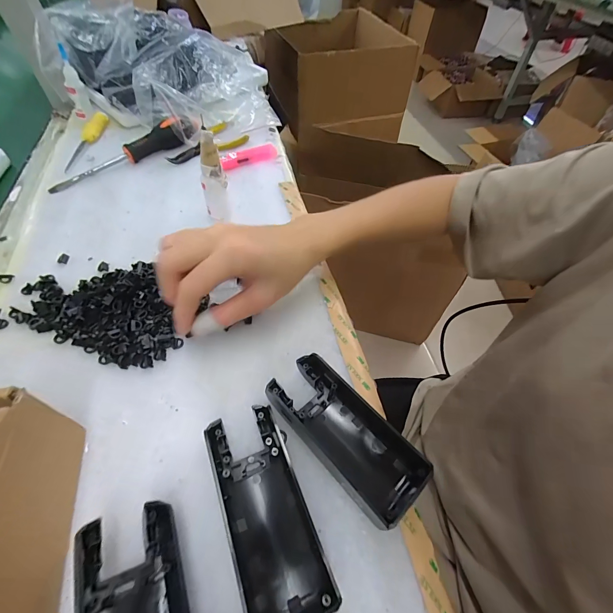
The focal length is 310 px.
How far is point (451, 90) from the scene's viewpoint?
6.115 feet

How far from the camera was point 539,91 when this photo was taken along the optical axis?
5.657 feet

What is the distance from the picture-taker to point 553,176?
0.241 metres

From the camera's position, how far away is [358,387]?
0.238 metres

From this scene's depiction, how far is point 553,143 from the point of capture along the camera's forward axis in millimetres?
1483

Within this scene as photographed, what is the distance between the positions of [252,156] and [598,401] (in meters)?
0.425

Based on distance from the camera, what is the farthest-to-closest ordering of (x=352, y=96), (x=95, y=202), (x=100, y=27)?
1. (x=352, y=96)
2. (x=100, y=27)
3. (x=95, y=202)

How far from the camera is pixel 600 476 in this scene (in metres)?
0.185

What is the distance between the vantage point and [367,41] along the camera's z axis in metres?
1.006

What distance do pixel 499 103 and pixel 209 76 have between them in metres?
2.148

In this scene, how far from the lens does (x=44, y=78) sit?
1.499 feet

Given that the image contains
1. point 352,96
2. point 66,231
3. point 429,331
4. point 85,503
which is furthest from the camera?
point 352,96

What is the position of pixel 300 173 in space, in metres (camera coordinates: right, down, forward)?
(-0.023, -0.472, 1.104)

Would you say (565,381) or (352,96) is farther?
(352,96)

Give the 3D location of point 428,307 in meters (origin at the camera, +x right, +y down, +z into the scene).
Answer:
(0.368, 0.003, 0.943)

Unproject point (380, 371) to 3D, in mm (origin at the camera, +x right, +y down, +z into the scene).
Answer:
(262, 229, 1104)

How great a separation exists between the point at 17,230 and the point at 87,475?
0.280 meters

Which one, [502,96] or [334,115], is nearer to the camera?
[334,115]

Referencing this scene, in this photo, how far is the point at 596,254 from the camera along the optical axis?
0.227 m

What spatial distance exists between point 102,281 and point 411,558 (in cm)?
30.5

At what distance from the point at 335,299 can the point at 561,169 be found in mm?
199

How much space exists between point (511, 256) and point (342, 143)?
2.630 ft

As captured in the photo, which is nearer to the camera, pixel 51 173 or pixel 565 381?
pixel 565 381
